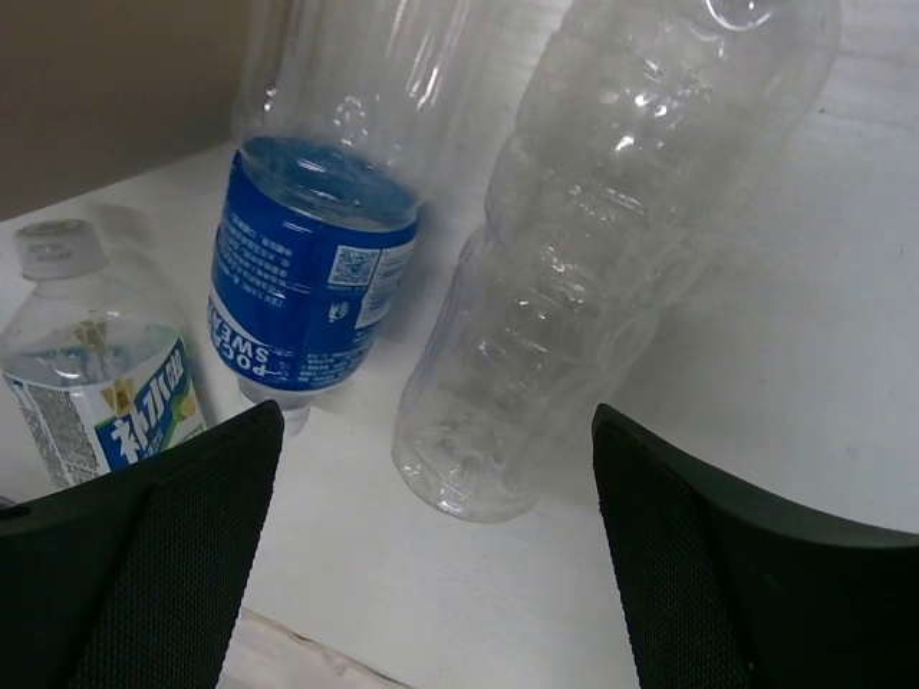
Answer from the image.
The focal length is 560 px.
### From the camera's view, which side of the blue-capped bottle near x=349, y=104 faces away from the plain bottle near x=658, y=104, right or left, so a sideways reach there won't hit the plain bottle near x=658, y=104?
left

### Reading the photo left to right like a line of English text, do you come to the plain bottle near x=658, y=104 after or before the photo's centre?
after

